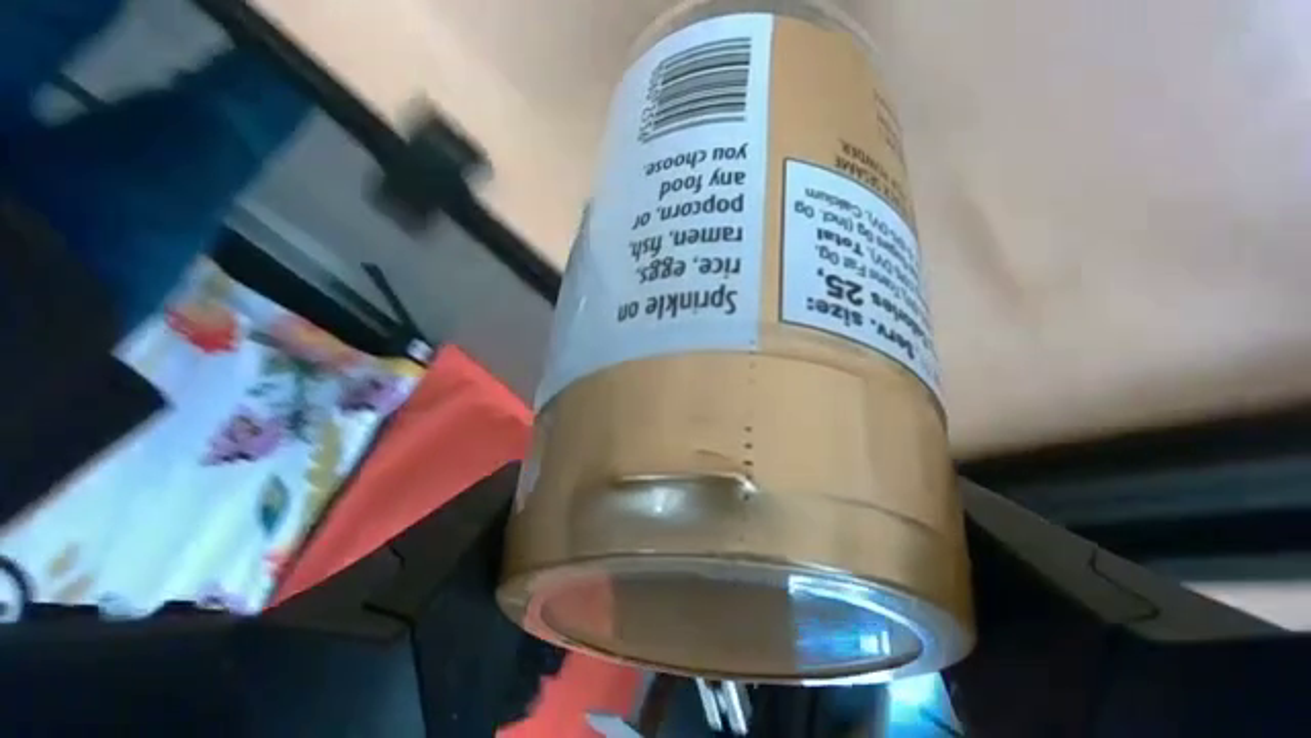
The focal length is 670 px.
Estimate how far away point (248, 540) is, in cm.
135.6
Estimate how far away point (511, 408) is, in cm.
197.0
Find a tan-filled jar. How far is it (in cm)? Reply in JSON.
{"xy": [734, 542], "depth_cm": 6.3}
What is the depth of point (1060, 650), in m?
0.067
